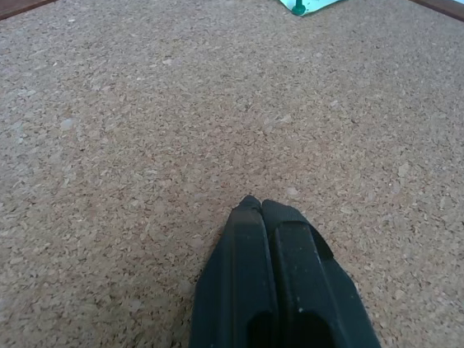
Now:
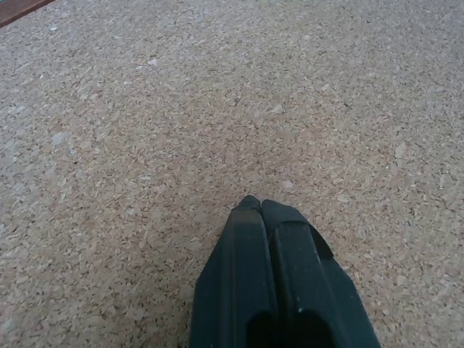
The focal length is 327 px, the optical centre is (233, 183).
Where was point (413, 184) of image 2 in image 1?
[414, 202]
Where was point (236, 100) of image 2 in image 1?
[247, 106]
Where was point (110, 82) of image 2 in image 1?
[124, 77]
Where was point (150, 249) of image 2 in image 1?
[151, 242]
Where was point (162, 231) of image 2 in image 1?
[165, 225]
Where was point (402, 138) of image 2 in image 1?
[405, 159]
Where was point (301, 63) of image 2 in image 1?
[311, 79]
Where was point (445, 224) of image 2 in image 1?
[444, 244]
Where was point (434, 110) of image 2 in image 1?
[437, 135]
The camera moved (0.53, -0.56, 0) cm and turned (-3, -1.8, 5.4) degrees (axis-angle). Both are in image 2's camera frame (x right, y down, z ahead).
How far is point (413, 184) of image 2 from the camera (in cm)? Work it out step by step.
Same point in image 1: (414, 202)
Lens distortion: small
Corrected for the turn = (414, 202) rotated by (3, 1.8, -5.4) degrees = (428, 167)
Disparity in y = 167 − 184 = -17 px
Pixels from centre = 167 − 183 = -16 px
Depth = (focal length × move down − pixels from centre × move ahead) / disparity = (327 × (-0.56) − (-16) × 0) / (-17) = (-183.12 − 0) / (-17) = -183.12 / (-17) = 10.8 cm
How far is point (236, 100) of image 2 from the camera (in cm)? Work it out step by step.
Same point in image 1: (247, 106)
Lens distortion: small
Corrected for the turn = (247, 106) rotated by (3, 1.8, -5.4) degrees = (249, 86)
Disparity in y = 86 − 100 = -14 px
Pixels from centre = 86 − 183 = -97 px
Depth = (focal length × move down − pixels from centre × move ahead) / disparity = (327 × (-0.56) − (-97) × 0) / (-14) = (-183.12 − 0) / (-14) = -183.12 / (-14) = 13.1 cm
